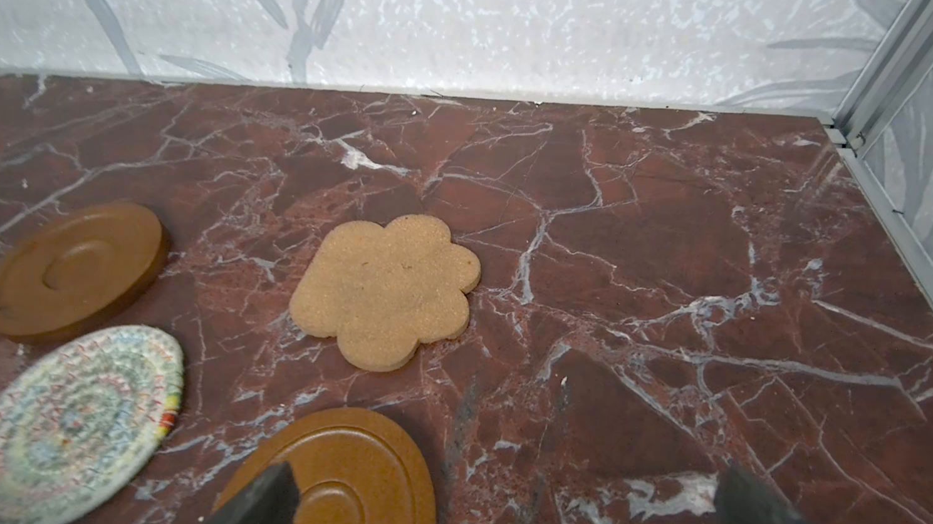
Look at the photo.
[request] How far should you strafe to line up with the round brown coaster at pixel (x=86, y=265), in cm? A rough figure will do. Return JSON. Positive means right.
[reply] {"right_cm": -29}
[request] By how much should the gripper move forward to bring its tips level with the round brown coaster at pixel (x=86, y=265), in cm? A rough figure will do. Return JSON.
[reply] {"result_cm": 21}
